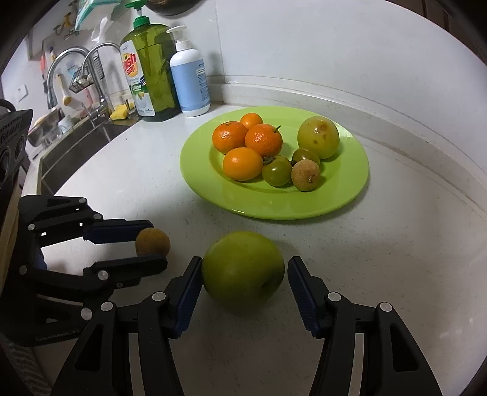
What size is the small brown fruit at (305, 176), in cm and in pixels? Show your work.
Actual size ~ 2.9 cm
Endpoints: (305, 159), (305, 192)
Size in the image = 192 - 159 = 33 px
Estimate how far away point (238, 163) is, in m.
0.167
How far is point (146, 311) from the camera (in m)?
0.063
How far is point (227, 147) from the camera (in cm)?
20.0
